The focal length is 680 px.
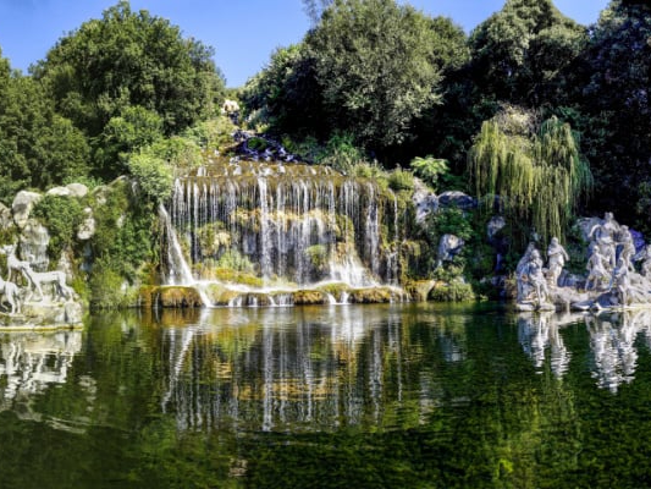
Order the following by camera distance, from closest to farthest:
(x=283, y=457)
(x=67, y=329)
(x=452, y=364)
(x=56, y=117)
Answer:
(x=283, y=457), (x=452, y=364), (x=67, y=329), (x=56, y=117)

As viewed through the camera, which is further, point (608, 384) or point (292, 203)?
point (292, 203)

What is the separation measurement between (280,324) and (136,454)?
495 inches

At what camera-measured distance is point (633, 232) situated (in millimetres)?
31974

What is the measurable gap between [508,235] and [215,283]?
13.2m

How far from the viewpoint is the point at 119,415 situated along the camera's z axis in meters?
8.91

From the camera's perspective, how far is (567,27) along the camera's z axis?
40648mm

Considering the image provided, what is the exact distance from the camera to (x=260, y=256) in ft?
100

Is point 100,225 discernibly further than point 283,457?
Yes

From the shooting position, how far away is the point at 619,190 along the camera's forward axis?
34.2 metres

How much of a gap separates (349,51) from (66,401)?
3346 cm

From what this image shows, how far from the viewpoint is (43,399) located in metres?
9.78

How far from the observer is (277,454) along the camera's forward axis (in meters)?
7.27

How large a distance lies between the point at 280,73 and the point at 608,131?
844 inches

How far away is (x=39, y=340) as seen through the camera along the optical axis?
1641 cm

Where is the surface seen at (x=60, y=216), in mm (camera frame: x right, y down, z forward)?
(-10669, -1107, 27207)

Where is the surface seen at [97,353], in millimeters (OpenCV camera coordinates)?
(-4806, 2300, 14240)

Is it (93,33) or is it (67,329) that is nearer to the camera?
(67,329)

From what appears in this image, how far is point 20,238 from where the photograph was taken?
27143 millimetres

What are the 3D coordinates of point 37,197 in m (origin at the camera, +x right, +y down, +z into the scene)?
(-12.01, -1.96, 28.13)

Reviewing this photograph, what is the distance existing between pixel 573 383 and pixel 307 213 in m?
21.5

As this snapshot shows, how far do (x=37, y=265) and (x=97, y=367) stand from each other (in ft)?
51.3

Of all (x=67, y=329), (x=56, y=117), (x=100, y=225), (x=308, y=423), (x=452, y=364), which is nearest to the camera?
(x=308, y=423)
